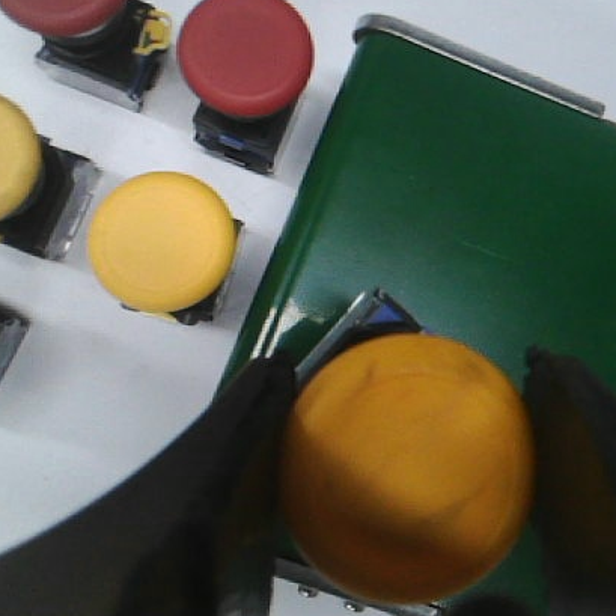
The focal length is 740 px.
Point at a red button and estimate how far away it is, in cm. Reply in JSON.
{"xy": [246, 53], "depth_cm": 21.1}
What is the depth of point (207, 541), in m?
0.078
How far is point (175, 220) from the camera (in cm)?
20.1
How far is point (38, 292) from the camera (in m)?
0.263
